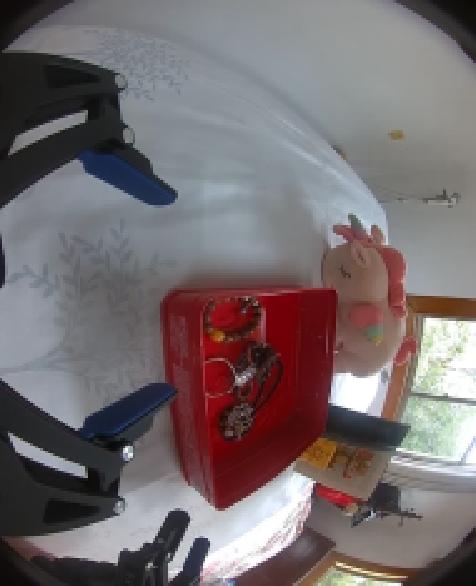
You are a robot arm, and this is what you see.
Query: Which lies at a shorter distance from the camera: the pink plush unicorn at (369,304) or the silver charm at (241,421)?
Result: The silver charm
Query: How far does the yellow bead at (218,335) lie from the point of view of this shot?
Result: 23.0 centimetres
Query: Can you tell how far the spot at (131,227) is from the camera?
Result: 17.5 centimetres
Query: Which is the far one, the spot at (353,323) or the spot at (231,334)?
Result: The spot at (353,323)
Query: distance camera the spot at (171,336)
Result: 18.4 centimetres
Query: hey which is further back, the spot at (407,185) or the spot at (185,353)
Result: The spot at (407,185)
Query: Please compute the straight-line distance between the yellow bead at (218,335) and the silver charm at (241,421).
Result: 12.3 centimetres
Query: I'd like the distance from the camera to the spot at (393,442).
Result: 25.2 centimetres
